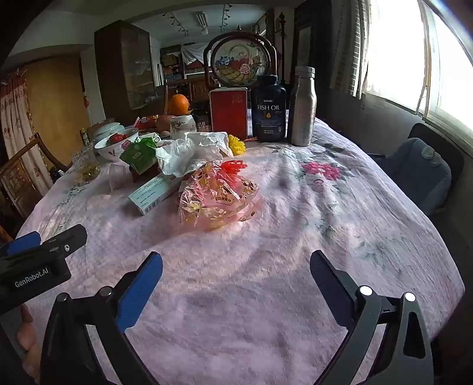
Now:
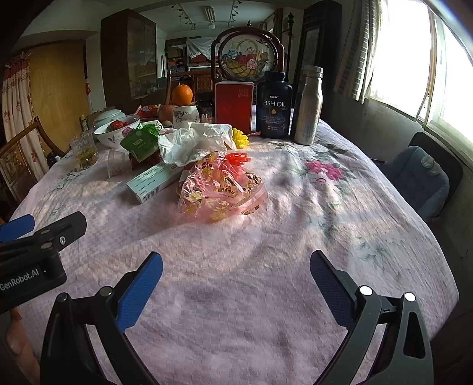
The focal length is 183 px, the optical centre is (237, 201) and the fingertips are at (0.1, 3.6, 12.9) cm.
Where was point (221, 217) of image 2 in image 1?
[219, 225]
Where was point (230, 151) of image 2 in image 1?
[226, 158]
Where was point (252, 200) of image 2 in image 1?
[250, 206]
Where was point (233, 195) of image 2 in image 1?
[230, 203]
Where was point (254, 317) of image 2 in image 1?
[253, 320]
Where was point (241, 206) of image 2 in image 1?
[239, 213]
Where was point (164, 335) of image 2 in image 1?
[168, 339]
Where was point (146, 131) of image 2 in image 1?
[143, 144]
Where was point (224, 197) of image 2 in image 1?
[221, 205]
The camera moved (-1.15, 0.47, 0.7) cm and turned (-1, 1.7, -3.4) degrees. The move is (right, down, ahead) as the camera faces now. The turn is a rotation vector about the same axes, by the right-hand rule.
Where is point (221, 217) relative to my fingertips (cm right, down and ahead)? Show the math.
Match in image 1: (219, 225)
Lens distortion: small
With the camera's turn undone = (219, 225) rotated by (1, -1.7, 3.4) degrees = (212, 221)
Shift in x = 212 - 221 = -9 px, too small to triangulate
Depth by eye ≈ 22.3 cm
Right of the camera = (x - centre x) × depth / focal length = (221 - 237) × 22.3 / 183 = -1.9 cm
Down from the camera = (y - centre y) × depth / focal length = (217 - 201) × 22.3 / 183 = 1.9 cm
Offset = (right, down, depth) - fingertips = (-1.9, 1.9, 22.3) - (0.1, 3.6, 12.9) = (-2.0, -1.7, 9.4) cm
If I closed now, would that point be between the fingertips? no
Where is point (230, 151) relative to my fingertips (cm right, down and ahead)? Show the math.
Match in image 1: (226, 158)
Lens distortion: small
With the camera's turn undone = (226, 158) rotated by (1, -1.7, 3.4) degrees = (223, 154)
Shift in x = 223 - 230 = -7 px, too small to triangulate
Depth by eye ≈ 32.5 cm
Right of the camera ≈ -1.3 cm
Down from the camera ≈ -9.2 cm
Offset = (right, down, depth) - fingertips = (-1.3, -9.2, 32.5) - (0.1, 3.6, 12.9) = (-1.4, -12.8, 19.6) cm
If I closed now, would that point be between the fingertips? no
